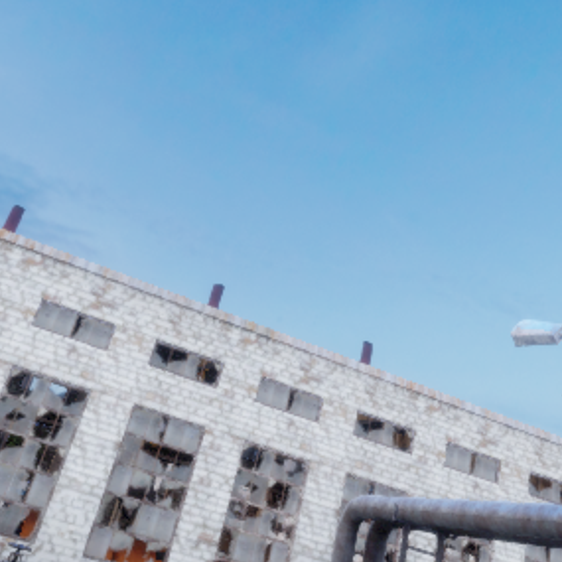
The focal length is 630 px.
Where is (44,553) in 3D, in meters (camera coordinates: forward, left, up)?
(21.54, 7.77, -8.80)

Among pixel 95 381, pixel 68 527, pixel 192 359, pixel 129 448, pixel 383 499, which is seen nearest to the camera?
pixel 383 499

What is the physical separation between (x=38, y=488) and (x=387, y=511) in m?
28.5

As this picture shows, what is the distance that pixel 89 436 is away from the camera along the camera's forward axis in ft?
75.3

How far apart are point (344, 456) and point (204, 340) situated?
742cm

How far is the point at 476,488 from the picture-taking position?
28.5 m

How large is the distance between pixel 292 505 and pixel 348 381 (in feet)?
133

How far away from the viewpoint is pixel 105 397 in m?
23.5

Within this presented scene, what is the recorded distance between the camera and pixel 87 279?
24.3 m

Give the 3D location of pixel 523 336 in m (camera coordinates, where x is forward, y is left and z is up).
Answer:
(11.18, -4.20, -0.92)

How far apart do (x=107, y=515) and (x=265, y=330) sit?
66.6 ft

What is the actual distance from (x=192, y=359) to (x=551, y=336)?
25.8 metres

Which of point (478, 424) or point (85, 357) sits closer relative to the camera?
point (85, 357)

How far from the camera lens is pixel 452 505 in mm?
14182

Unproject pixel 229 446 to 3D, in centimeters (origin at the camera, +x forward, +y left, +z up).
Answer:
(2480, 199, -622)

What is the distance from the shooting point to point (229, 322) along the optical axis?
25823mm

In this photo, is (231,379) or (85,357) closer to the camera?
(85,357)

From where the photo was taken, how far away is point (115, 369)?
78.3 ft

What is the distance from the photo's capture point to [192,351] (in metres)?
25.3

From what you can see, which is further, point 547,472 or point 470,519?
point 547,472

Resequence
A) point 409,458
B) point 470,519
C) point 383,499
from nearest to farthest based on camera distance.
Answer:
point 470,519
point 383,499
point 409,458

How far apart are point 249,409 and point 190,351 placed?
3.24m

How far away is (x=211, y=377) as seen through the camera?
37.7m
